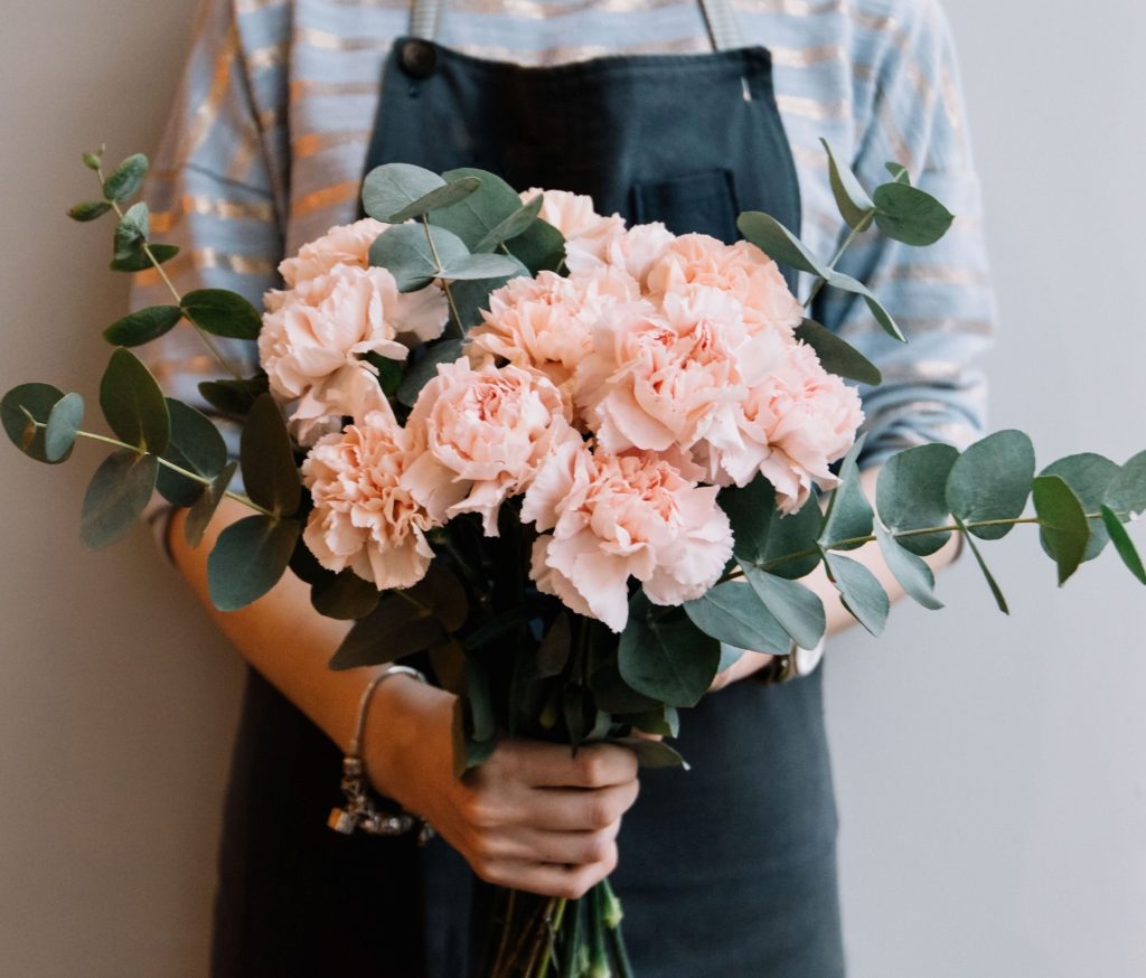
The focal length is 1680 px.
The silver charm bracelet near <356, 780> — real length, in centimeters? ~8.1 cm
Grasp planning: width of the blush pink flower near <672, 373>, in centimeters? ~7.3 cm
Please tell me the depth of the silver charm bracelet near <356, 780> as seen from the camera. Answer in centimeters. ~84.3 cm
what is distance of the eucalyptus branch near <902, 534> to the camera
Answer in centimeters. ~65.4 cm
